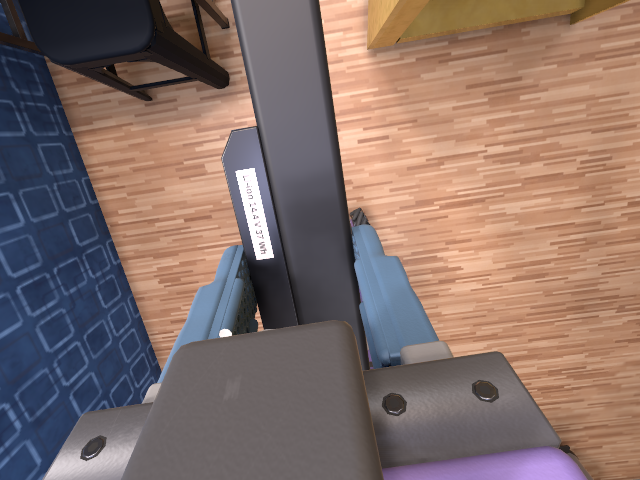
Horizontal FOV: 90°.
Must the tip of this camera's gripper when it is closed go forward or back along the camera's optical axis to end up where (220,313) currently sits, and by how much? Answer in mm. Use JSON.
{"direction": "back", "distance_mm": 47}

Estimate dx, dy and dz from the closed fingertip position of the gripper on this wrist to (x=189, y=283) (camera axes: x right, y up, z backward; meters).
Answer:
(-0.556, -0.179, -1.237)

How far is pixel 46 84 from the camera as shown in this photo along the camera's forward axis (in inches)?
43.90

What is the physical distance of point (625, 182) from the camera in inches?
48.74

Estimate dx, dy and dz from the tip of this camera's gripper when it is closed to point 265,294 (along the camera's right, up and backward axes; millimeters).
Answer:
(-17, -16, 7)

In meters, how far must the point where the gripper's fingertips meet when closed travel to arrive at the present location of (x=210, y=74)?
1.044

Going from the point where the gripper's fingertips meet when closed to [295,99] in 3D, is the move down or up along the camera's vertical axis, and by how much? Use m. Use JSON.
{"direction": "up", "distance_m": 0.064}

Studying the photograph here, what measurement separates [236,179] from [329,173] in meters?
0.039

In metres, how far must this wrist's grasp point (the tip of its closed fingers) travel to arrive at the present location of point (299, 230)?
0.022

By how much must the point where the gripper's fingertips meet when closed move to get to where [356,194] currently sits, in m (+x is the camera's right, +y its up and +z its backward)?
(0.151, 0.188, -1.106)

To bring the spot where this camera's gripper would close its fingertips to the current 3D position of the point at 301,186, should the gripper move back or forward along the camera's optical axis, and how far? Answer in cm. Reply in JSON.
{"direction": "back", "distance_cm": 2.3}

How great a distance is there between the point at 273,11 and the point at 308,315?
4.89 inches

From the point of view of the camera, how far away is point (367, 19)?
1076mm

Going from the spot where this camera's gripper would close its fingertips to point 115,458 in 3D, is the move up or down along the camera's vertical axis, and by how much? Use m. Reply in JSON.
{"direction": "down", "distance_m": 0.033}

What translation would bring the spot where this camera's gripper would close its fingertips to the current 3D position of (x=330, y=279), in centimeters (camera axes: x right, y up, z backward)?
(1.3, -0.9, 1.0)

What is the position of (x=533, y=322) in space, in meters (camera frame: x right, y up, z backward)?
(0.953, -0.368, -1.438)

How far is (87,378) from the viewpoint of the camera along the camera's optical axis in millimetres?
1115

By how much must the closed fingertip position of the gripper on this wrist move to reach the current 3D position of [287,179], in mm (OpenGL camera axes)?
(-5, 35, 24)

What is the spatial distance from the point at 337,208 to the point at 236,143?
49 millimetres

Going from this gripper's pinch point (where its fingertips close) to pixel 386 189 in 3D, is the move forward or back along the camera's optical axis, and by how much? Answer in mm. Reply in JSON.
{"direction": "forward", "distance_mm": 1098}
